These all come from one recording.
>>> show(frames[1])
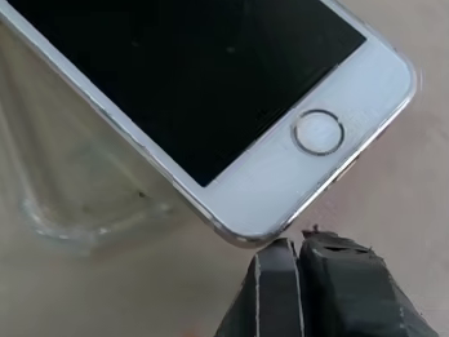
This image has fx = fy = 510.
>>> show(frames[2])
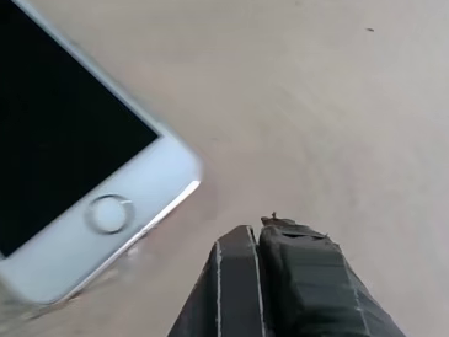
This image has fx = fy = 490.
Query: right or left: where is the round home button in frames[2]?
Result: left
